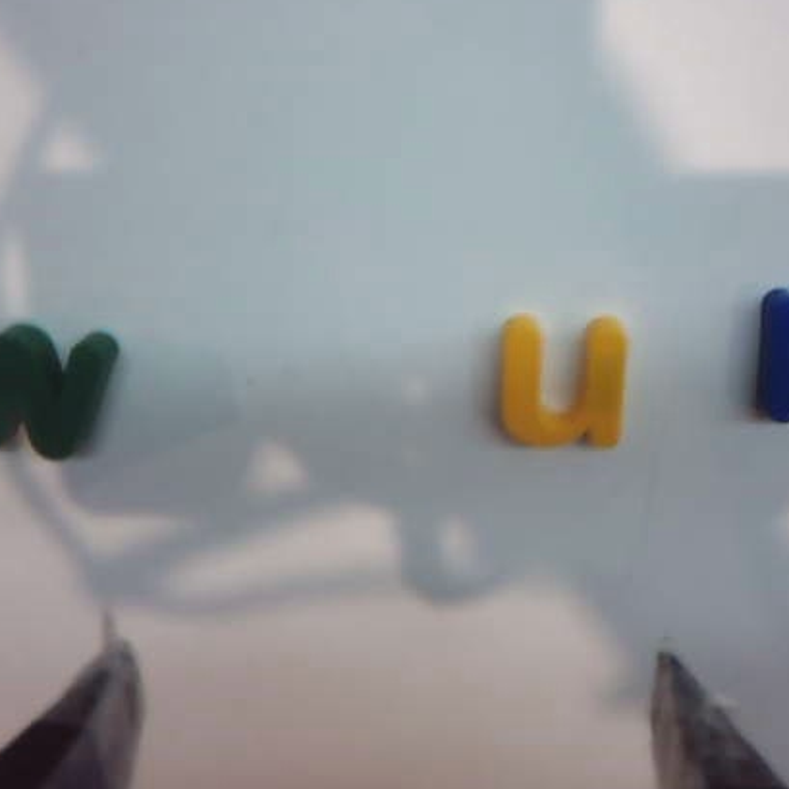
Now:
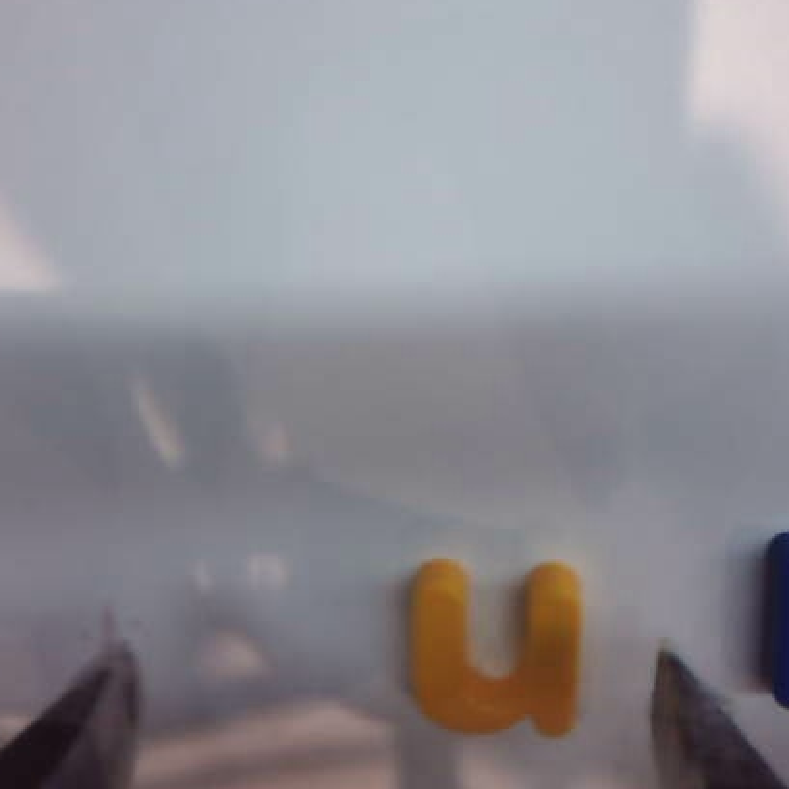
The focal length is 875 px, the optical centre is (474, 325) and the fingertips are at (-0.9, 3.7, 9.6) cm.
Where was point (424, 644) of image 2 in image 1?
[510, 378]
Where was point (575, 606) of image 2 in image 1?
[623, 343]
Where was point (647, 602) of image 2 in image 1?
[668, 347]
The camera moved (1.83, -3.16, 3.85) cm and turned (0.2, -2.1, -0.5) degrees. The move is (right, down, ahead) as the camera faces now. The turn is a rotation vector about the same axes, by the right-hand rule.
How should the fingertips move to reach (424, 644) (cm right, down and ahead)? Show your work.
Match in image 1: (510, 378)
Lens distortion: small
With the camera's turn undone = (510, 378) rotated by (-0.2, 2.1, 0.5) degrees = (542, 382)
Shift in y = 382 - 644 = -262 px
Pixels from centre = 382 - 325 = 57 px
Depth = (focal length · move down - pixels from centre · move ahead) / shift = (875 · (-3.16) - 57 · 3.85) / (-262) = (-2765 - 219.45) / (-262) = -2984.45 / (-262) = 11.4 cm
Right of the camera = (x - centre x) · depth / focal length = (424 - 474) · 11.4 / 875 = -0.7 cm
Down from the camera = (y - centre y) · depth / focal length = (644 - 325) · 11.4 / 875 = 4.2 cm
Offset = (right, down, depth) - fingertips = (-0.7, 4.2, 11.4) - (-0.9, 3.7, 9.6) = (0.2, 0.5, 1.8) cm
Between the fingers? maybe
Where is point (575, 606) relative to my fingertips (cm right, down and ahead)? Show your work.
Match in image 1: (623, 343)
Lens distortion: small
With the camera's turn undone = (623, 343) rotated by (-0.2, 2.1, 0.5) degrees = (656, 348)
Shift in y = 348 - 606 = -258 px
Pixels from centre = 348 - 325 = 23 px
Depth = (focal length · move down - pixels from centre · move ahead) / shift = (875 · (-3.16) - 23 · 3.85) / (-258) = (-2765 - 88.55) / (-258) = -2853.55 / (-258) = 11.1 cm
Right of the camera = (x - centre x) · depth / focal length = (575 - 474) · 11.1 / 875 = 1.3 cm
Down from the camera = (y - centre y) · depth / focal length = (606 - 325) · 11.1 / 875 = 3.6 cm
Offset = (right, down, depth) - fingertips = (1.3, 3.6, 11.1) - (-0.9, 3.7, 9.6) = (2.2, -0.1, 1.5) cm
Between the fingers? maybe
